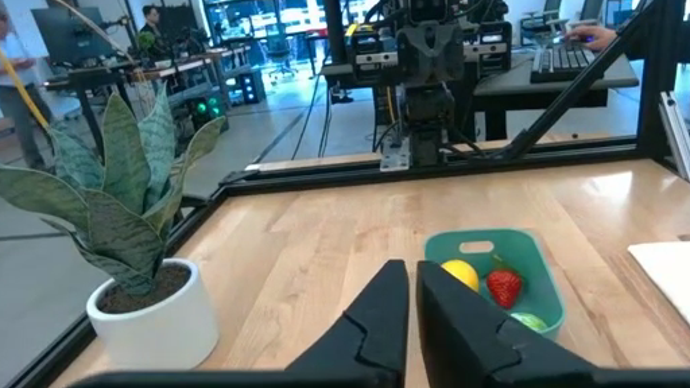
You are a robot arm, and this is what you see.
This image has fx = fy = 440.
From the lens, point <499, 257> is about 423 mm away.
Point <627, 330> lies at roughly 347 mm from the camera.
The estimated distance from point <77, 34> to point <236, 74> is 1650 mm.
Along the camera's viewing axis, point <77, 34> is 3865 mm out.
